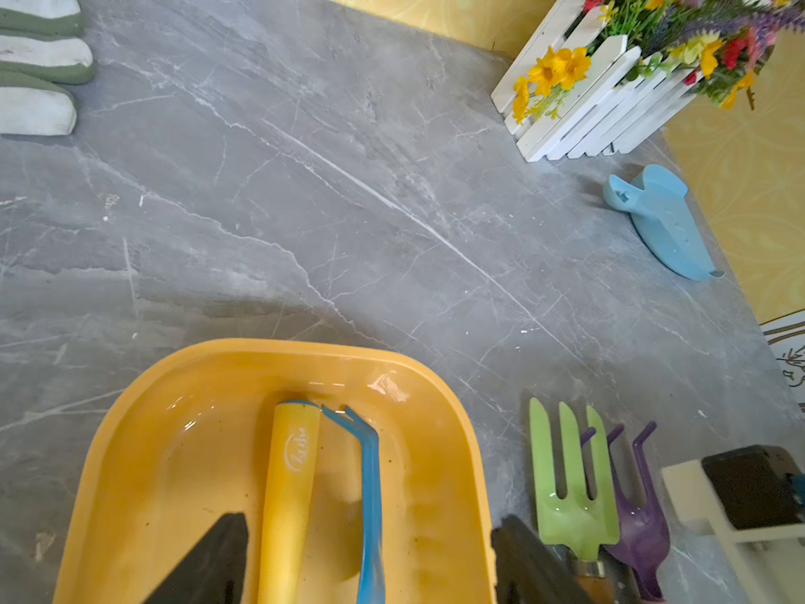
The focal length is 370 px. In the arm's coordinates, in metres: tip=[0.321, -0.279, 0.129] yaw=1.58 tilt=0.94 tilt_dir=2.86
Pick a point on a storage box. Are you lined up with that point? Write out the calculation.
Storage box: pixel (289, 353)
Spot straight below the gripper: (288, 517)
Offset right in the picture ≈ -0.012 m
Offset up in the picture ≈ 0.065 m
Picture right, in the arm's axes = (cos(yaw), sin(yaw)) = (cos(1.58), sin(1.58)) = (-0.009, 1.000)
Picture up, in the arm's axes = (-sin(yaw), cos(yaw)) = (-1.000, -0.009)
Move = offset right * picture right + offset up * picture up = -0.012 * (-0.009, 1.000) + 0.065 * (-1.000, -0.009) = (-0.065, -0.013) m
New position = tip + move = (0.321, -0.279) + (-0.065, -0.013) = (0.256, -0.292) m
Length of the move = sqrt((-0.065)^2 + (-0.013)^2) = 0.066 m
Lined up (within 0.02 m)? 0.066 >= 0.02, so no
